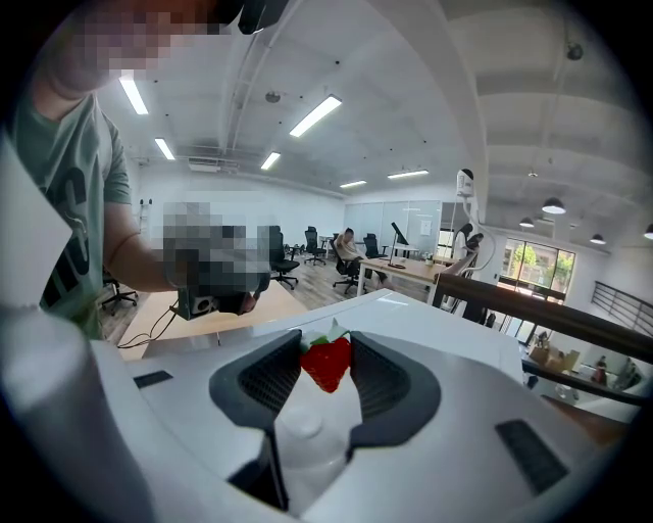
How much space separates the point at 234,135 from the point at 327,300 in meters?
4.676

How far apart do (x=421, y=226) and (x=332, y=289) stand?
12.200 feet

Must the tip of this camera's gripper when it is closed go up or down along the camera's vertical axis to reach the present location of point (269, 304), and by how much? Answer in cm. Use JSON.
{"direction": "down", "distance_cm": 19.4}

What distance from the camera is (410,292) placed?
3.053 metres

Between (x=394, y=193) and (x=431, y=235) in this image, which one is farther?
(x=394, y=193)

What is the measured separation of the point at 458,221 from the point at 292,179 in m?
5.783

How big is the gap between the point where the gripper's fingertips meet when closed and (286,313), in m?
0.682

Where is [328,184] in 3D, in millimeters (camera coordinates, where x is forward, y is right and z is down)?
(6069, 6, -3105)

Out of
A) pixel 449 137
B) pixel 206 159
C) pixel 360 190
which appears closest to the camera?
pixel 449 137

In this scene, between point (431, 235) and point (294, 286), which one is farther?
point (431, 235)

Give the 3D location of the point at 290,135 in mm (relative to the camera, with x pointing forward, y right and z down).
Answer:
(3444, -1013, -3326)

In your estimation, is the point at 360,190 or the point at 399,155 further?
the point at 360,190

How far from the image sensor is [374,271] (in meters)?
2.460

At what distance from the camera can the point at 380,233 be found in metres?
5.641

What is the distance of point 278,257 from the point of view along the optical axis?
2754mm

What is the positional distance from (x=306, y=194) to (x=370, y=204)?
8.577 ft

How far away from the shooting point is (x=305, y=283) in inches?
124.22

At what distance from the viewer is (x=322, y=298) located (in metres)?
2.518

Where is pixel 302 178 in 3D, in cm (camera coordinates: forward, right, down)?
(551.9, -97.9, -310.8)

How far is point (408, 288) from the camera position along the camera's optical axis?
327.2cm

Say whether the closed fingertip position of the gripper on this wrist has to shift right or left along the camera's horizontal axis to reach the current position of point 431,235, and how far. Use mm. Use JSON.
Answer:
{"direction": "right", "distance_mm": 3236}

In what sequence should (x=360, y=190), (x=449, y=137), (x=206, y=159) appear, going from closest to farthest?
(x=449, y=137)
(x=206, y=159)
(x=360, y=190)

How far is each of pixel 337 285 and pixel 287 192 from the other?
4.226 meters

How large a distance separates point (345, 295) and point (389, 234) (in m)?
3.635

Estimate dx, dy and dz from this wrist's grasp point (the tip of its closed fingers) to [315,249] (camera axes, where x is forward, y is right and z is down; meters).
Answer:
(4.608, -0.365, -0.328)

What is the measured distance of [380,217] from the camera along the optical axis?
18.428 ft

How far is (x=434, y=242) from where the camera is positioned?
13.828 ft
